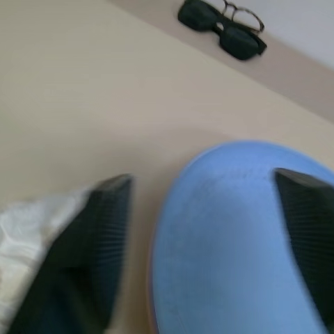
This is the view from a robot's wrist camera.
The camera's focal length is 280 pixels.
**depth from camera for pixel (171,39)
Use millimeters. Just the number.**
371

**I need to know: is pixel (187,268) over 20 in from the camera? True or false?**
false

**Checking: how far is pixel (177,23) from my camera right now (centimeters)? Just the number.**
41.9

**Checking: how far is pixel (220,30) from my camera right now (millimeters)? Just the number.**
404

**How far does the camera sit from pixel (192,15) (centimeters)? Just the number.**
40.4

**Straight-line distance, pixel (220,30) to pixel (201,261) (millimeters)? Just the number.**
361

